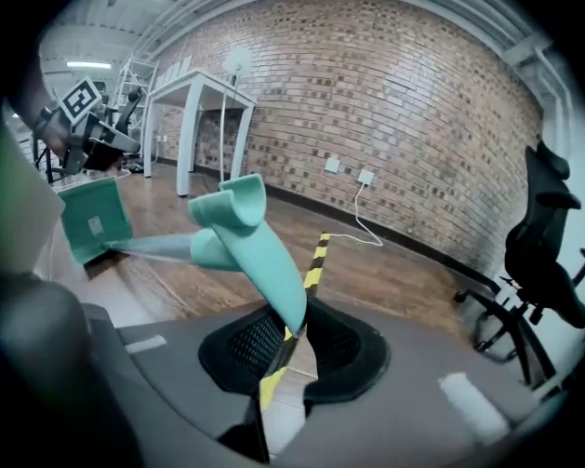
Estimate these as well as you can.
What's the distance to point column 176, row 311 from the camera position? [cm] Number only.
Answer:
24.0
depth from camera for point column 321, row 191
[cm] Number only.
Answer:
102.8
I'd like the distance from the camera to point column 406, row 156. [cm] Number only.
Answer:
72.2
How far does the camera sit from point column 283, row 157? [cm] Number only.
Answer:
102.0
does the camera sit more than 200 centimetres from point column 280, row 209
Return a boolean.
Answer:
False
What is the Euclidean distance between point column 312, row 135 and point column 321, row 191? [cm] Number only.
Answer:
42.6
